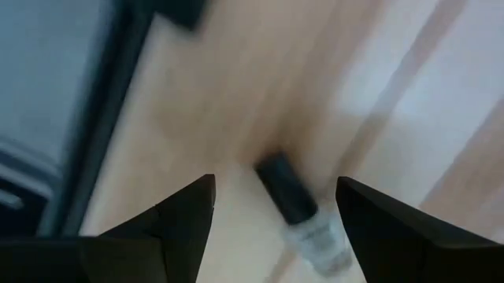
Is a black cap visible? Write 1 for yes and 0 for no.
1
